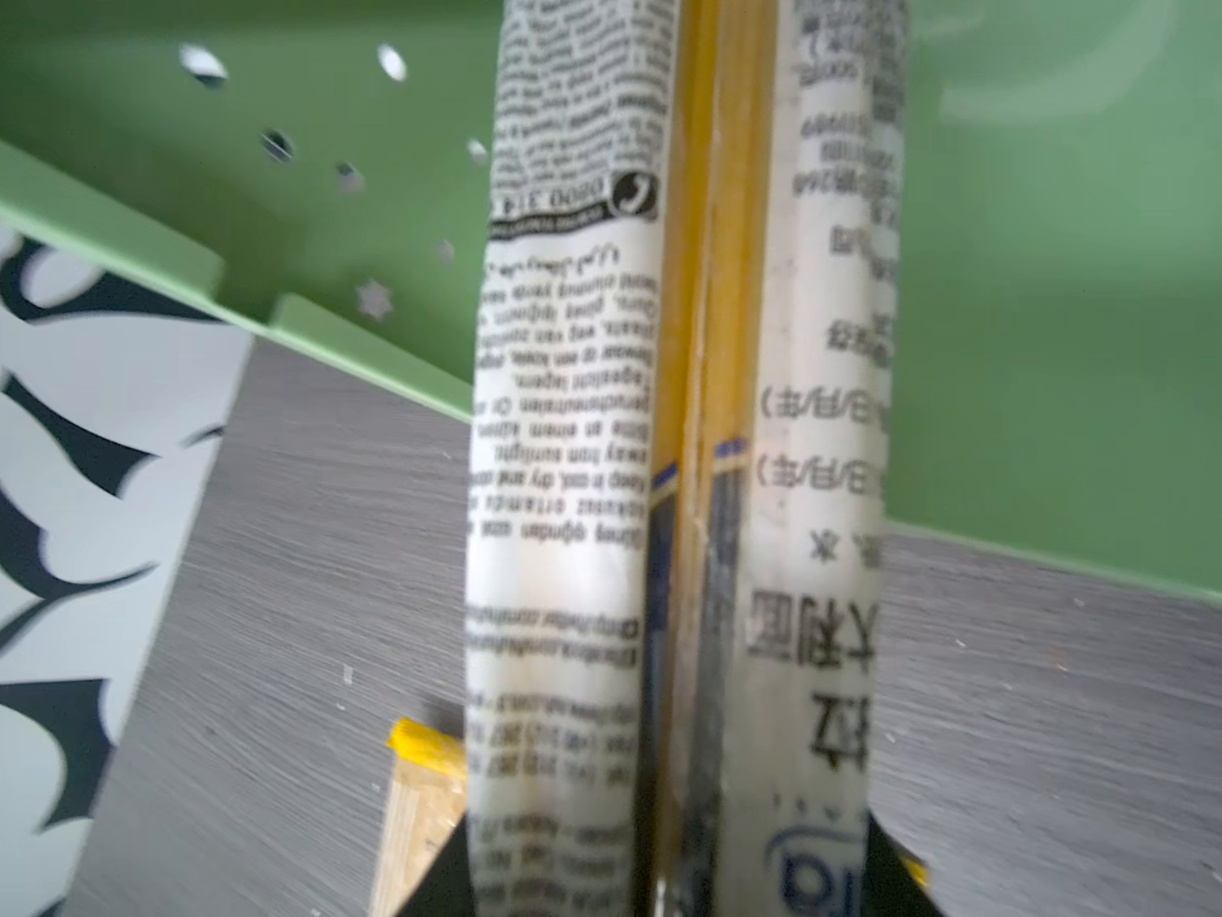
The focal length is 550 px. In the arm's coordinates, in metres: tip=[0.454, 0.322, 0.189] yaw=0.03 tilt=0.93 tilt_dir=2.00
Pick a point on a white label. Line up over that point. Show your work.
White label: pixel (587, 48)
Spot straight below the gripper: (660, 747)
Gap right in the picture: about 0.015 m (measured in the arm's xy plane; from this camera angle, the point appears left of the landing spot)
Gap up in the picture: about 0.090 m
Picture right, in the arm's axes = (cos(yaw), sin(yaw)) = (cos(0.03), sin(0.03)) = (1.000, 0.030)
Picture up, in the arm's axes = (-sin(yaw), cos(yaw)) = (-0.030, 1.000)
Move = gap right * picture right + gap up * picture up = 0.015 * (1.000, 0.030) + 0.090 * (-0.030, 1.000) = (0.012, 0.090) m
New position = tip + move = (0.454, 0.322) + (0.012, 0.090) = (0.466, 0.412) m
Distance to move = sqrt(0.012^2 + 0.090^2) = 0.091 m
Already lined up (within 0.02 m)? 0.091 >= 0.02, so no
